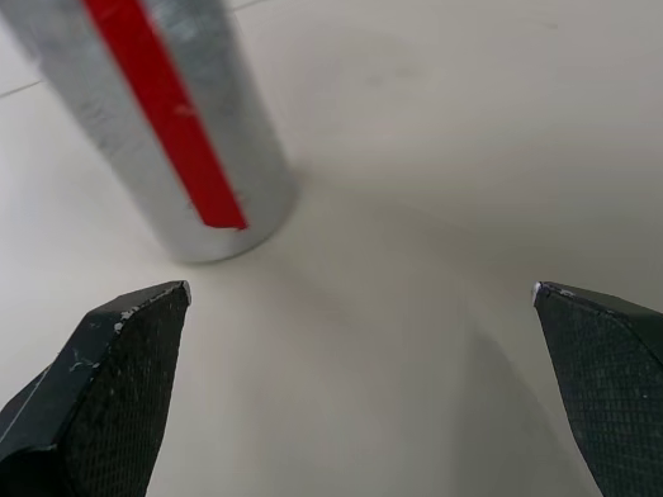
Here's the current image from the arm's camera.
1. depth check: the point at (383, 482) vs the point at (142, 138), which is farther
point at (142, 138)
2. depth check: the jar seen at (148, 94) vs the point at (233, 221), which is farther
point at (233, 221)
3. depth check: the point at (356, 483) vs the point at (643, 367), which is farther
point at (356, 483)
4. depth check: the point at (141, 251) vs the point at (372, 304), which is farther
point at (141, 251)
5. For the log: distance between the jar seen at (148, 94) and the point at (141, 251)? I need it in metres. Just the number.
0.05
